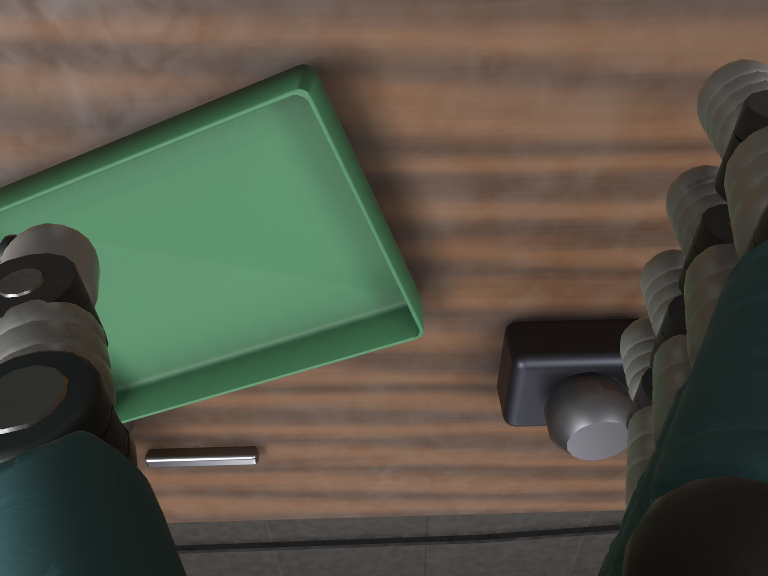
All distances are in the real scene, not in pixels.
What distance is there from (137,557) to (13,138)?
1.558 feet

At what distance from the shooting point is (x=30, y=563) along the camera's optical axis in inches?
2.91

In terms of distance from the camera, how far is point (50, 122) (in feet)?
1.467

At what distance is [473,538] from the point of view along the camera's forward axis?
90.23 inches

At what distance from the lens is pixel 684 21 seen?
1.341 ft

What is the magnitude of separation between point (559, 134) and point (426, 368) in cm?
27.4

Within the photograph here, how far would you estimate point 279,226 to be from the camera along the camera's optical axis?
0.505 meters

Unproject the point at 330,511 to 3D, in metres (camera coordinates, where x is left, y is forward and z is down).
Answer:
(0.071, 0.798, 0.295)

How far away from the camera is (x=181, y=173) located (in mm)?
472

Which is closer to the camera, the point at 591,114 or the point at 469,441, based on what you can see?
the point at 591,114

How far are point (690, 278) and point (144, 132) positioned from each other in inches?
16.34

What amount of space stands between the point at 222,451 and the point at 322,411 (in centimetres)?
13.2

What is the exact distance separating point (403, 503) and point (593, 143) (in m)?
0.527

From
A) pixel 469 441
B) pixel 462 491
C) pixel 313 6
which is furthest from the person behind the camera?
pixel 462 491

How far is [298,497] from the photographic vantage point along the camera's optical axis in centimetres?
77.6

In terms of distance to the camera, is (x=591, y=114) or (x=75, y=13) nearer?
(x=75, y=13)

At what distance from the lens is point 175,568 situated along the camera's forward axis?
3.20 inches

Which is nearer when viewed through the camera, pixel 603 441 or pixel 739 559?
pixel 739 559

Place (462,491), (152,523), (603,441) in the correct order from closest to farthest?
(152,523)
(603,441)
(462,491)

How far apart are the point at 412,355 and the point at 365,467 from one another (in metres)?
0.201

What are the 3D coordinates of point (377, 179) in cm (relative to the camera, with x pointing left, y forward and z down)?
(0.5, 48.2, -8.7)

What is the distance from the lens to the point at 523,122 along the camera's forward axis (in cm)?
45.3

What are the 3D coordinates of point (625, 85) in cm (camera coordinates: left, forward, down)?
(-17.4, 43.7, -14.6)
